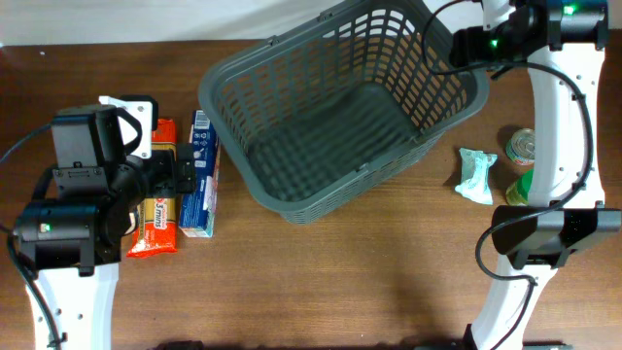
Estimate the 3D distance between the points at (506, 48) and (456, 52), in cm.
9.8
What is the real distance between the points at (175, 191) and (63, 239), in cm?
19.2
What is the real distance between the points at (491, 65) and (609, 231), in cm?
29.8
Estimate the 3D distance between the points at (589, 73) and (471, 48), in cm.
20.7
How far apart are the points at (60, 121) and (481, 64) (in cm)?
56.0
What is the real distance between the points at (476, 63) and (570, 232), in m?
0.277
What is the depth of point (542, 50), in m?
0.491
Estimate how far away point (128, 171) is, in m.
0.503
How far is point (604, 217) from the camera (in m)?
0.471
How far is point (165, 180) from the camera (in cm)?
56.5
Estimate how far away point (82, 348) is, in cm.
37.6
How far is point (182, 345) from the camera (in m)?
0.698
